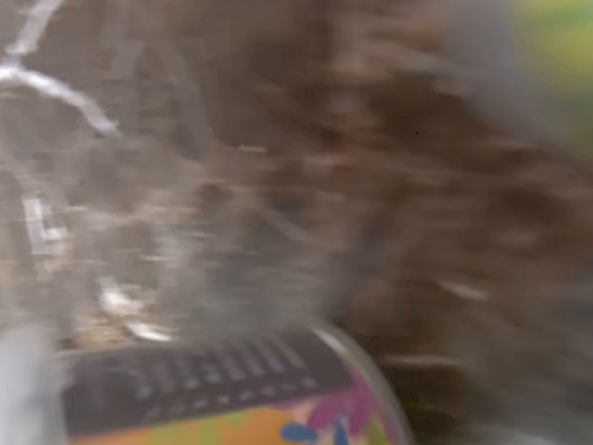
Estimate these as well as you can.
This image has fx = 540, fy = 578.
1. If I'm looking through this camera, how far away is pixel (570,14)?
Looks like 7.8 centimetres.
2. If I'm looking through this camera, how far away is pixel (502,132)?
About 8.6 centimetres.
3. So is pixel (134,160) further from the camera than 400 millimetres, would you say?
no
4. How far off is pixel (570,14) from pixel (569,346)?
Approximately 4.2 centimetres.
